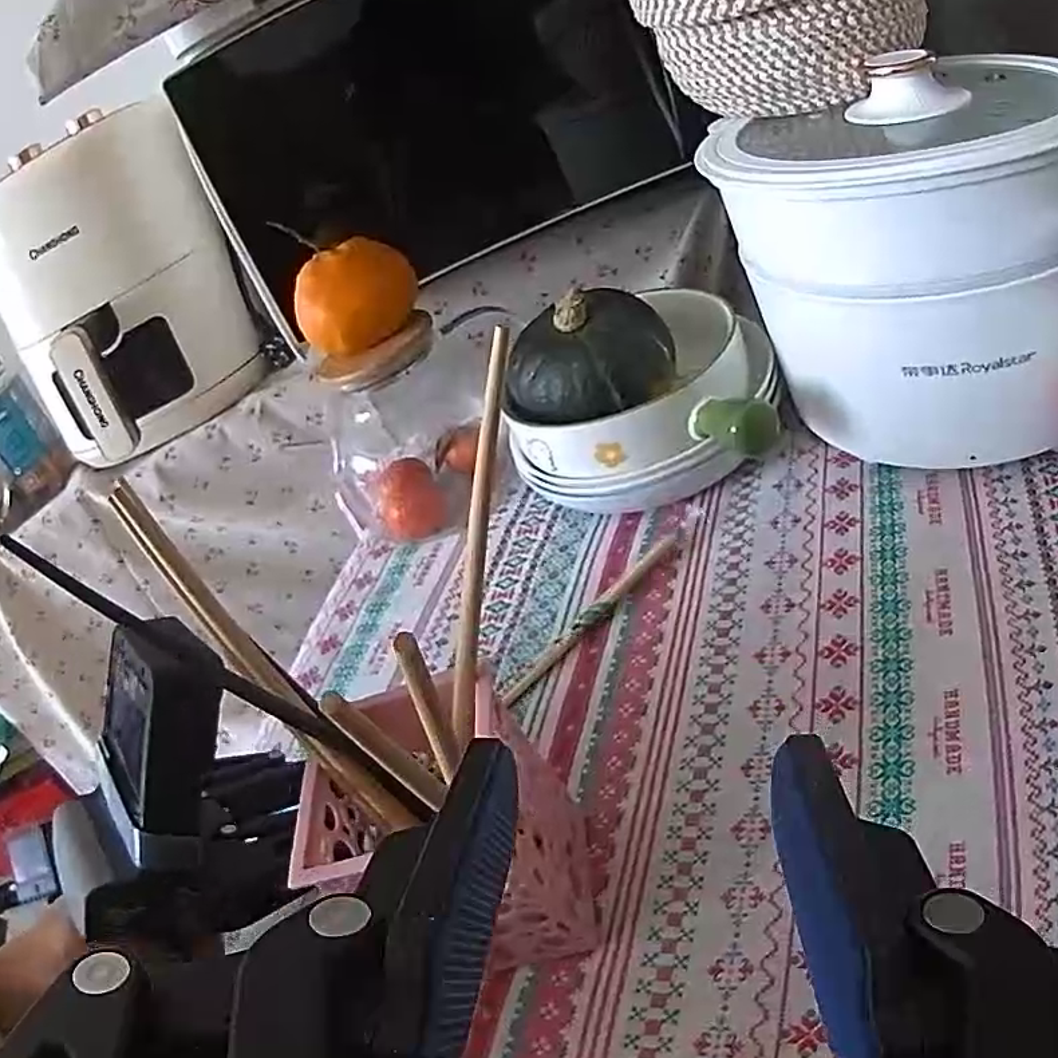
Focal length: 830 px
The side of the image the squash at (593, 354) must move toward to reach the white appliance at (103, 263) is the left.
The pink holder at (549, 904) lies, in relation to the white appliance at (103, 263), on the right side of it in the image.
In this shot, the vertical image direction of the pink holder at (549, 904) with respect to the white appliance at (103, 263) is down.
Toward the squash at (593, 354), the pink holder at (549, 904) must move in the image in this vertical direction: up.
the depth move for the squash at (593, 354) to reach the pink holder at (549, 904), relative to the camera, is closer
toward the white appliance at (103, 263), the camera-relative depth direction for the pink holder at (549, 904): farther
